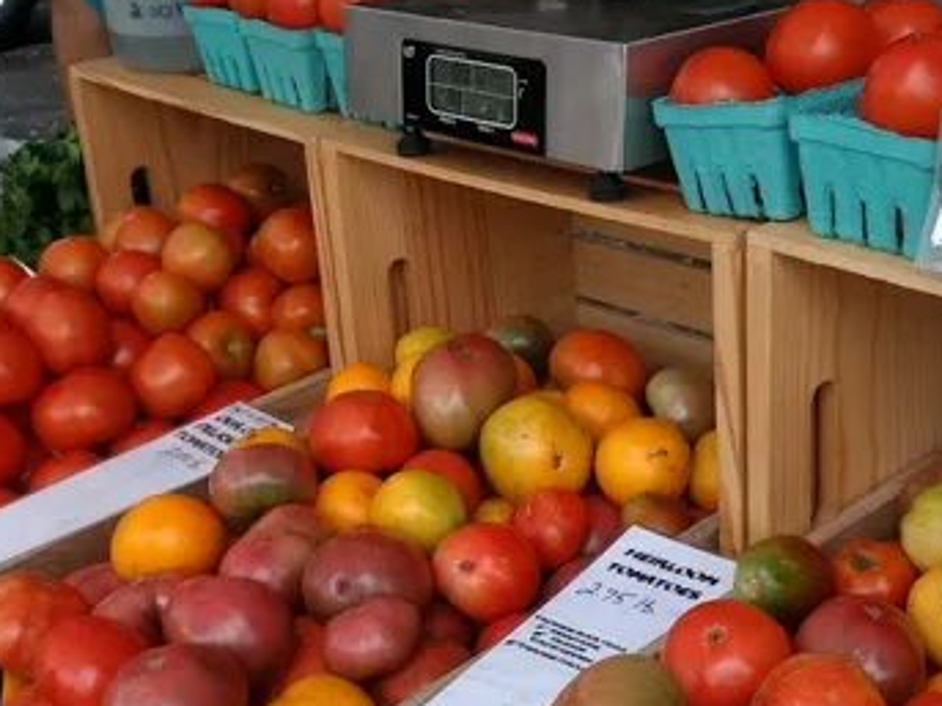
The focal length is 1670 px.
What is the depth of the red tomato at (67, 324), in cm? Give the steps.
Edge pixels: (25, 327), (109, 327)
True size ≈ 11.7 cm
Size in the image = 109 − 25 = 84 px
Depth = focal length × true size / size in the image = 1670 × 11.7 / 84 = 232.6 cm
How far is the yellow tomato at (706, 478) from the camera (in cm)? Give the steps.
Edge pixels: (709, 430), (702, 514)
True size ≈ 9.6 cm
Size in the image = √((709 − 702)² + (514 − 430)²) = 84 px
Depth = focal length × true size / size in the image = 1670 × 9.6 / 84 = 190.9 cm
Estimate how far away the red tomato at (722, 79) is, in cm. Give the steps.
Edge pixels: (667, 95), (776, 87)
True size ≈ 10.0 cm
Size in the image = √((776 − 667)² + (95 − 87)²) = 109 px
Depth = focal length × true size / size in the image = 1670 × 10.0 / 109 = 153.2 cm
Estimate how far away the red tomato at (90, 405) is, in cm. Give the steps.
Edge pixels: (30, 409), (138, 409)
True size ≈ 14.6 cm
Size in the image = 138 − 30 = 108 px
Depth = focal length × true size / size in the image = 1670 × 14.6 / 108 = 225.8 cm
